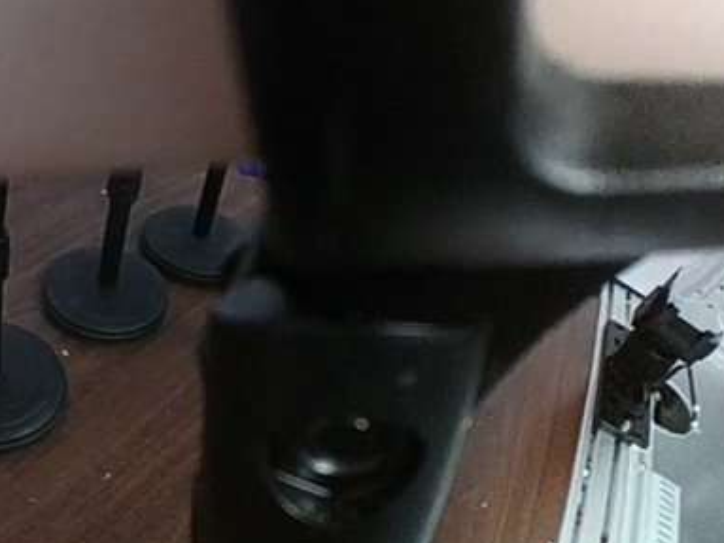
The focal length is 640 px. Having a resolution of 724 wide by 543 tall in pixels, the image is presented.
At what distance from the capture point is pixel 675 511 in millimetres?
556

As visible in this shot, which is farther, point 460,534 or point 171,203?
point 171,203

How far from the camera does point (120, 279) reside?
1.683 ft

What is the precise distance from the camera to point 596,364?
0.702 m

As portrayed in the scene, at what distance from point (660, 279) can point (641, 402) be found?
0.278 metres

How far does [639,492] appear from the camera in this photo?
1.837 ft

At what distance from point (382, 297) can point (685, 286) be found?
615 mm

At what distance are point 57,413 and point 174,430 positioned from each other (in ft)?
0.285

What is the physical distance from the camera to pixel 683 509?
0.561m

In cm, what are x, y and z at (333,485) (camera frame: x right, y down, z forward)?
(-0.2, 1.9, 5.4)

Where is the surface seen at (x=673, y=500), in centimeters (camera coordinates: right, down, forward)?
(31.7, 23.1, 56.7)

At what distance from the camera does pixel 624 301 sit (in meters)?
0.845

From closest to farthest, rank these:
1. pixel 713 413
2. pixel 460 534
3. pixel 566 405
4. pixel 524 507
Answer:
pixel 460 534 → pixel 524 507 → pixel 566 405 → pixel 713 413

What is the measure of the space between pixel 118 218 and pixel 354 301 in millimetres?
447

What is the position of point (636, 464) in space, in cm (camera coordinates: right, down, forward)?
(28.0, 19.6, 59.1)

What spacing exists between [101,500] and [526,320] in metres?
0.399

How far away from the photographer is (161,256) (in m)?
0.557

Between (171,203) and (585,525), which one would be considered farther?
(171,203)

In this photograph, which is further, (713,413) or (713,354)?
(713,354)

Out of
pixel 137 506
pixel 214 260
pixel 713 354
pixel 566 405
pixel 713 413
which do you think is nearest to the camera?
pixel 137 506

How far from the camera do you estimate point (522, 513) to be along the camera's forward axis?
498 millimetres

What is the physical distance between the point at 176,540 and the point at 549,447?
353mm

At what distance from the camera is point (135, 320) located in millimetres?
487
